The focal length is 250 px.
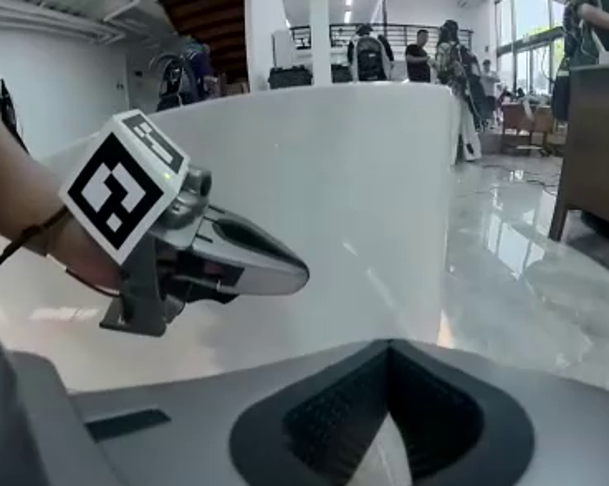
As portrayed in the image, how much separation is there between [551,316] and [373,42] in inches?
103.50

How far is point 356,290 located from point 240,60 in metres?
4.51

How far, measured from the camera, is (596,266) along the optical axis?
0.52 m

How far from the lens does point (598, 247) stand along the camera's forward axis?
23.52 inches

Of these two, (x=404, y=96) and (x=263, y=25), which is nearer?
(x=404, y=96)

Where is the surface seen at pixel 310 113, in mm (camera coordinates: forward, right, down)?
(264, 0, -145)

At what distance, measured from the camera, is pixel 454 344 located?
533mm

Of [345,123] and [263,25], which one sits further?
[263,25]

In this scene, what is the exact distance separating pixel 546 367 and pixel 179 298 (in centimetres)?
70.3

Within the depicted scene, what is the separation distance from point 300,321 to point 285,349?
0.07m

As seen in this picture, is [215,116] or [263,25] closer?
[215,116]

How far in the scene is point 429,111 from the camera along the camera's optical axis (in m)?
0.25

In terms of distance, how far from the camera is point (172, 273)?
0.19 m

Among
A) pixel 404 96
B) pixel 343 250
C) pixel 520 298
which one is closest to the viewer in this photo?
pixel 404 96

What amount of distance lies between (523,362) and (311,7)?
3.58 m

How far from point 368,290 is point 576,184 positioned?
1.00 metres

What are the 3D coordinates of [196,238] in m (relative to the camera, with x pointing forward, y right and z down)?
(0.188, -0.079, -0.002)

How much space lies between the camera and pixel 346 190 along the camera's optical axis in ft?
0.99

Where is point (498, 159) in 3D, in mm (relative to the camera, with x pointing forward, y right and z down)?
(2382, 2415, -1059)

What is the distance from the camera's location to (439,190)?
30.1 cm

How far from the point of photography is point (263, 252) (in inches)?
8.57

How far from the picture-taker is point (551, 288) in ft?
1.79

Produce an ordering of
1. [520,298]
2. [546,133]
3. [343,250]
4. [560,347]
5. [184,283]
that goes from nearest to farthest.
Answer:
1. [184,283]
2. [343,250]
3. [560,347]
4. [520,298]
5. [546,133]
